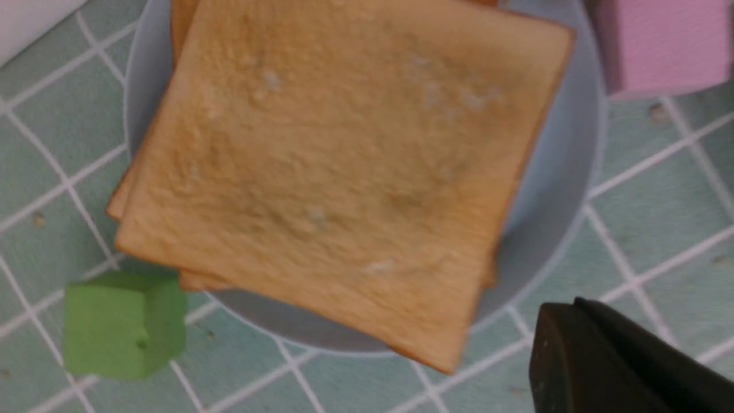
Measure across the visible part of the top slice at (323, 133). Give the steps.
Real size ≈ 12.4 cm
Endpoints: (172, 79), (509, 201)
Apparent size = √((509 − 172)² + (201 − 79)²) = 358 px
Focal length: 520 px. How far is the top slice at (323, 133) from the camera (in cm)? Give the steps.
Depth = focal length × real size ÷ apparent size = 520 × 12.4 ÷ 358 = 18.0 cm
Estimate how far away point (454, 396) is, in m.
0.23
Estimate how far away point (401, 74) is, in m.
0.18
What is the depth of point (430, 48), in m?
0.17
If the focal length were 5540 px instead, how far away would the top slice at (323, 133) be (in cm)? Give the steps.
Depth = focal length × real size ÷ apparent size = 5540 × 12.4 ÷ 358 = 191.9 cm
